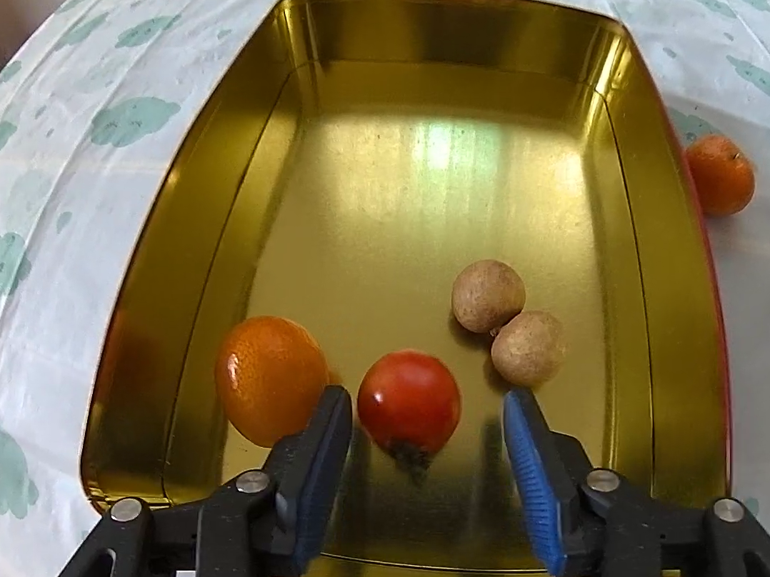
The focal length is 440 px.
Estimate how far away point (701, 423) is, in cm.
10.6
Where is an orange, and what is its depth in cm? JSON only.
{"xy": [271, 375], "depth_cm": 11.6}
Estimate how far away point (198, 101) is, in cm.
21.3
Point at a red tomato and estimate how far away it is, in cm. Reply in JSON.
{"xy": [409, 394], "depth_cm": 11.9}
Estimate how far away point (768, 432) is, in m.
0.137
